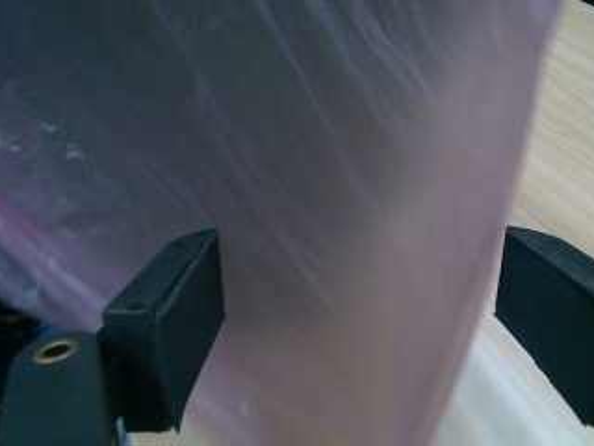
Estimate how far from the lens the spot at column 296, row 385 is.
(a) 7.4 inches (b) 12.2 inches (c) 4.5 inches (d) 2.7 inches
(a)
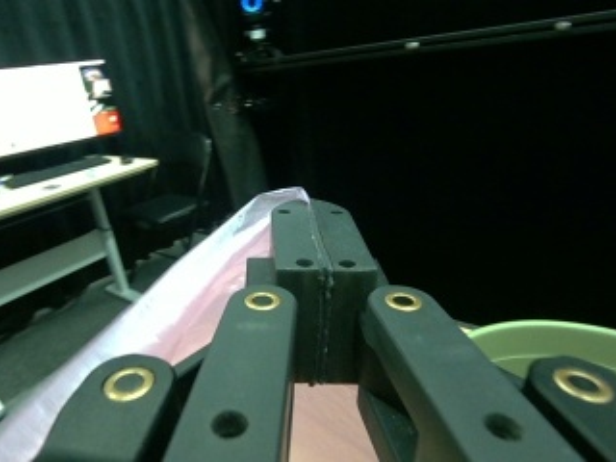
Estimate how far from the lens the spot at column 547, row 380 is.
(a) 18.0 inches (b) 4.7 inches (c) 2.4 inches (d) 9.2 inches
(c)
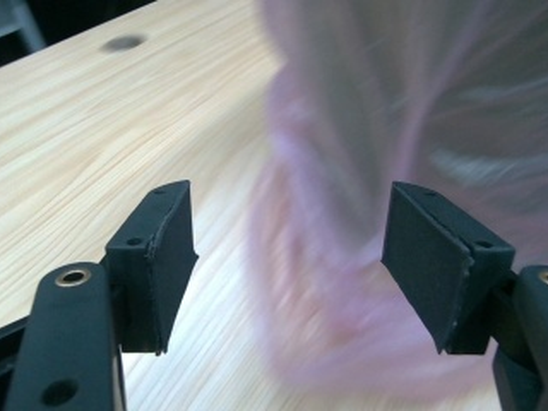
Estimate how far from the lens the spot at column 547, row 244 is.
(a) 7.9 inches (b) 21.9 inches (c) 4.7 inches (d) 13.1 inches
(a)
